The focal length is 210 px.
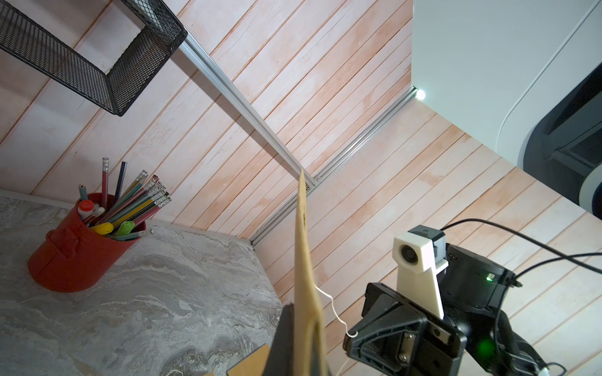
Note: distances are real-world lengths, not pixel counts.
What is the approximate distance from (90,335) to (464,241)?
0.96 m

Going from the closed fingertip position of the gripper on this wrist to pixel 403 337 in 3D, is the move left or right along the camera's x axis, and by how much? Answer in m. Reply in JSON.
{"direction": "right", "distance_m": 0.106}

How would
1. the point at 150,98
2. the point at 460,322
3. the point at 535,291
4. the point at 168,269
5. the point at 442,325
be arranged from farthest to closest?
the point at 535,291
the point at 168,269
the point at 150,98
the point at 460,322
the point at 442,325

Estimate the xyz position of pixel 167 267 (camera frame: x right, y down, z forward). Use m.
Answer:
(-0.300, 0.165, 0.493)

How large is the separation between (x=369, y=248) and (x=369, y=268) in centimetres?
7.1

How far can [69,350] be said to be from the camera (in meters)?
0.28

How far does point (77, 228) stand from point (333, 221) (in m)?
0.77

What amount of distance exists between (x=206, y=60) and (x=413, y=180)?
783 mm

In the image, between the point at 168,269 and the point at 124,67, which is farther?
the point at 168,269

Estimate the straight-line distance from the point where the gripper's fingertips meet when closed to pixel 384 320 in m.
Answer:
0.16

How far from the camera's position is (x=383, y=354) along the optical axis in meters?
0.21

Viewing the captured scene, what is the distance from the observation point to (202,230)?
737 millimetres

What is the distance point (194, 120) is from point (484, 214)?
3.051 ft

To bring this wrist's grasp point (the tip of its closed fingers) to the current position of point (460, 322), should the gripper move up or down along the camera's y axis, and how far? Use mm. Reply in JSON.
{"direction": "down", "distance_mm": 90}

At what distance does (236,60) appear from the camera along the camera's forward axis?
455 millimetres

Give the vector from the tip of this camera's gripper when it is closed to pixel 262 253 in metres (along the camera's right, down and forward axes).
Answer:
(-0.150, 0.210, 0.861)

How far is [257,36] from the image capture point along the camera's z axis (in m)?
0.45

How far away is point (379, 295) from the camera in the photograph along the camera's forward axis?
261 mm

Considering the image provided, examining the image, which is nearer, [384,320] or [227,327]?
[384,320]

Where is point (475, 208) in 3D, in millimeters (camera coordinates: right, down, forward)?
(620, 53, 726)

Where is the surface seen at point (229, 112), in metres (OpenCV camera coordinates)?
(-0.166, -0.187, 0.525)

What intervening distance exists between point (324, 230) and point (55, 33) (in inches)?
33.07

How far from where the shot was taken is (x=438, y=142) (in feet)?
2.69

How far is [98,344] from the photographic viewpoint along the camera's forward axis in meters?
0.31

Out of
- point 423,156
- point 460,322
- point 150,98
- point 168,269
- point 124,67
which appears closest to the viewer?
point 460,322

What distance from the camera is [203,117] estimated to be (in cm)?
49.5
